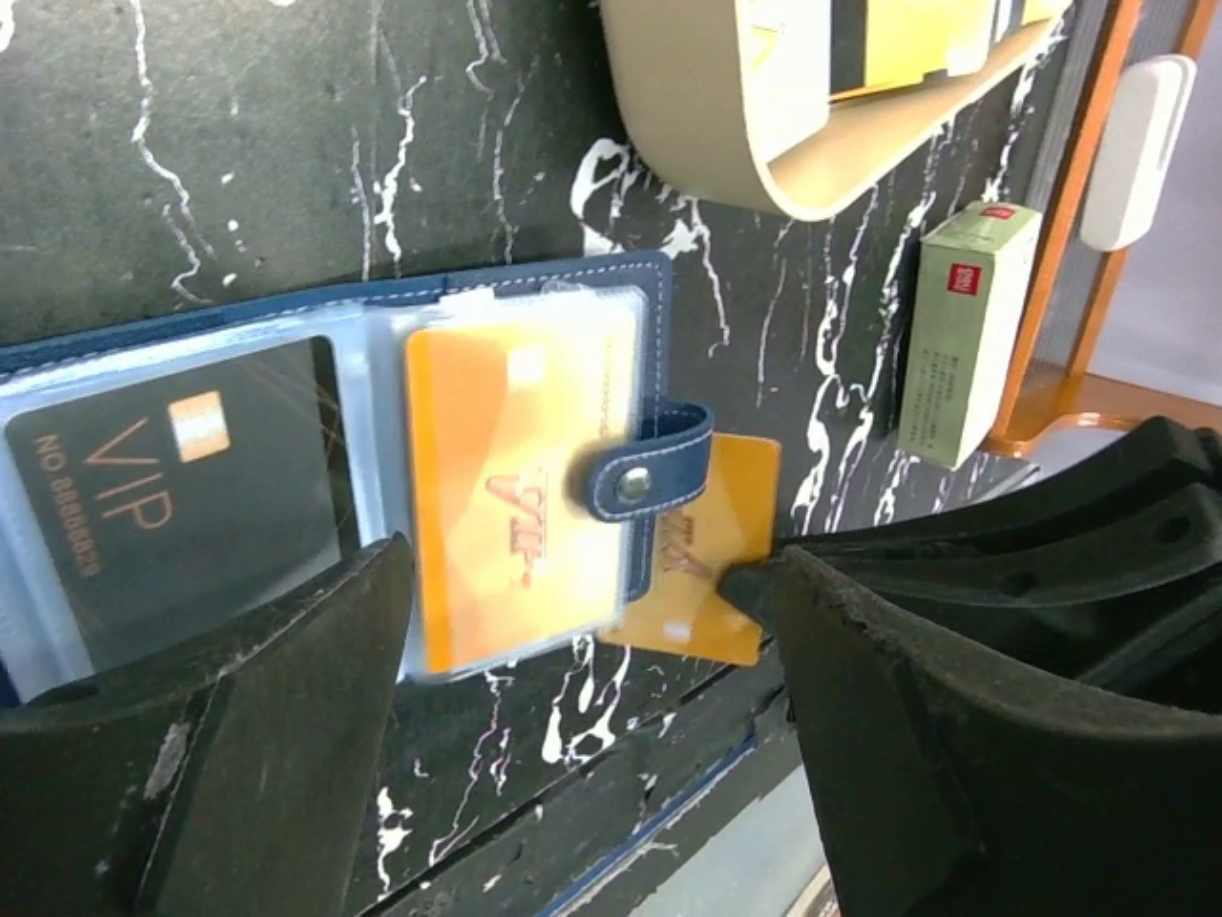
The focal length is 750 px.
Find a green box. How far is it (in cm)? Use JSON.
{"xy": [978, 256], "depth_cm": 31.2}
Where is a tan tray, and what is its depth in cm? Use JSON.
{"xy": [676, 48], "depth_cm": 14.8}
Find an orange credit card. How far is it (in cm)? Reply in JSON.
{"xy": [516, 400], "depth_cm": 16.5}
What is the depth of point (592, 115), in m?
0.176
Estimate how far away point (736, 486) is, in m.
0.208
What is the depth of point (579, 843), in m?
0.304
